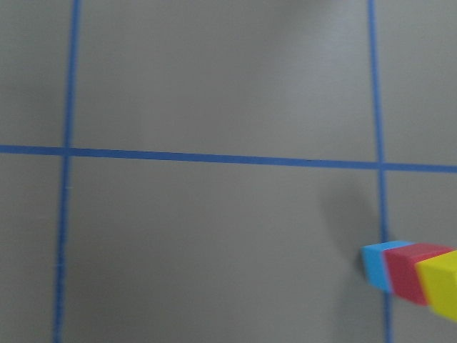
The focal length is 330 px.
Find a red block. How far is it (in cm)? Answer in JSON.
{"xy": [402, 259], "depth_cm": 34.1}
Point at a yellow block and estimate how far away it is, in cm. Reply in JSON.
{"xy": [437, 271], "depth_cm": 29.9}
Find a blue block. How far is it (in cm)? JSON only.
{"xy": [376, 273], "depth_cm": 39.5}
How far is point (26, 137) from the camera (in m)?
0.405
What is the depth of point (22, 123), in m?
0.406
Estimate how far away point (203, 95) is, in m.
0.426
